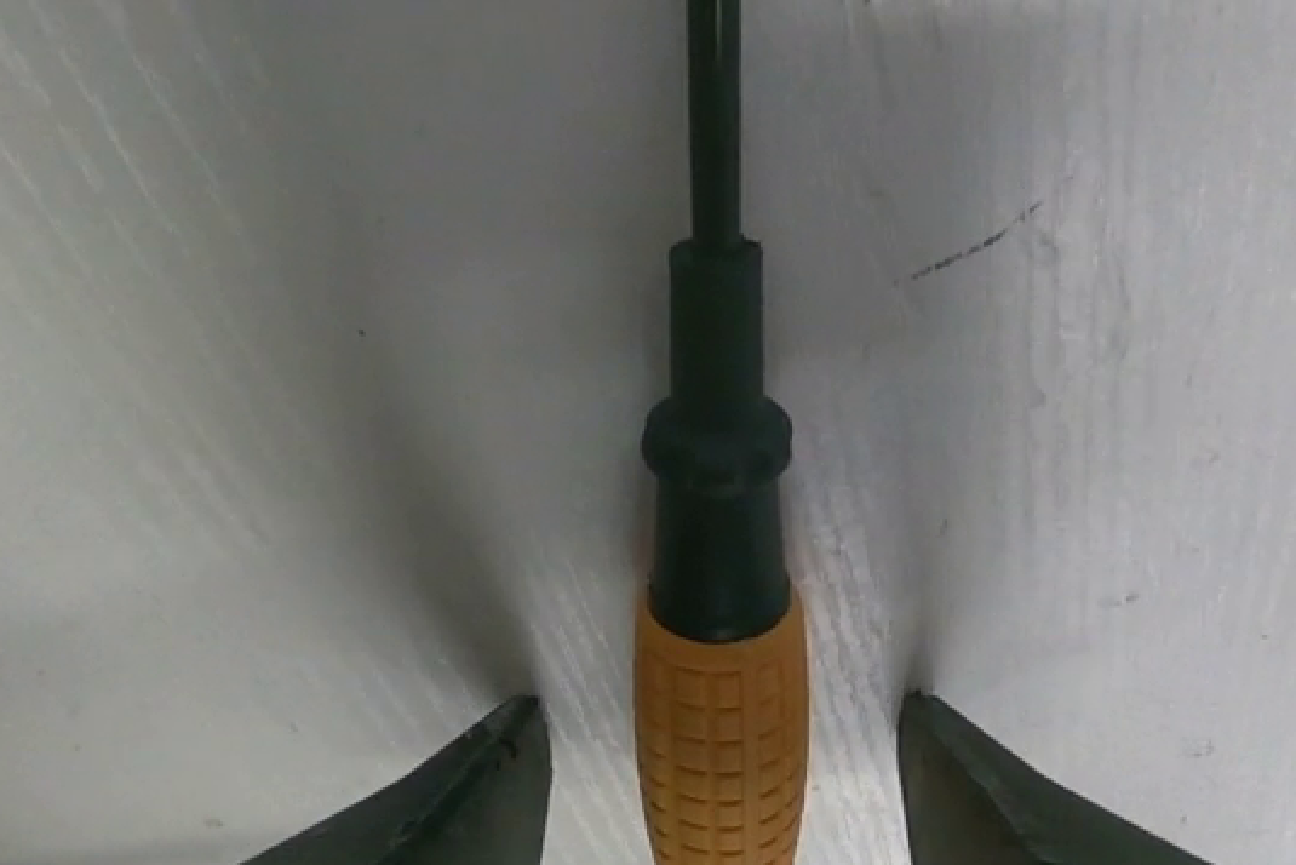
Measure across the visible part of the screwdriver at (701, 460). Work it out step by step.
Real size ≈ 1.5 cm
Opposite edges: (645, 460), (788, 460)
Size in pixels = 788 - 645 = 143 px
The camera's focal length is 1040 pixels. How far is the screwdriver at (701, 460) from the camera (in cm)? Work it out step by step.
Distance from the camera = focal length · real size / size in pixels = 1040 · 1.5 / 143 = 10.9 cm
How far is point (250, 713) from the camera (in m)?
0.147
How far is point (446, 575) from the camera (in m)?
0.130
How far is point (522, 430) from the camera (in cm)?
11.5
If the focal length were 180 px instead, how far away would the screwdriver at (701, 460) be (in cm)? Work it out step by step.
Distance from the camera = focal length · real size / size in pixels = 180 · 1.5 / 143 = 1.9 cm
